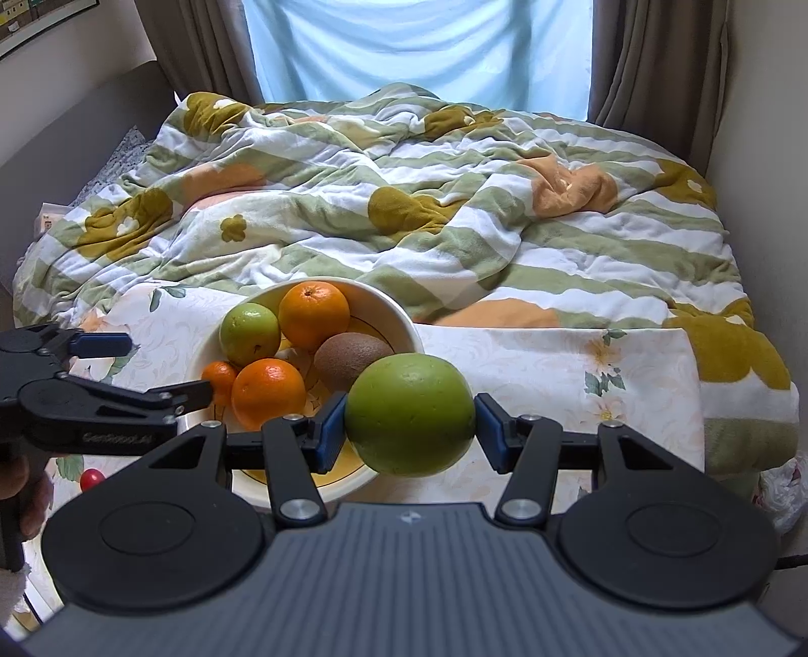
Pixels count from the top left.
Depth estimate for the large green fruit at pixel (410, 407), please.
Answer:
about 11.3 cm
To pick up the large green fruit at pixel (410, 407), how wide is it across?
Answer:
about 4.3 cm
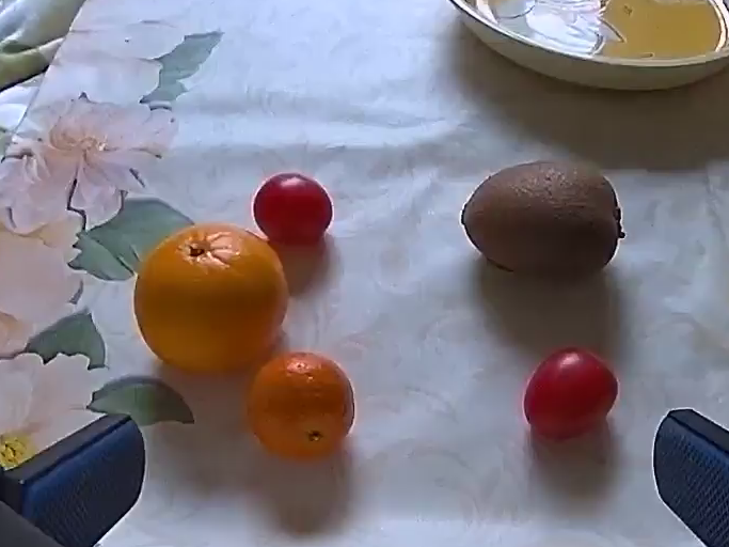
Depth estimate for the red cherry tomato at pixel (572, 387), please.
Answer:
about 26.1 cm
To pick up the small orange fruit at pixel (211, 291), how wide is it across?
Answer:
about 5.5 cm
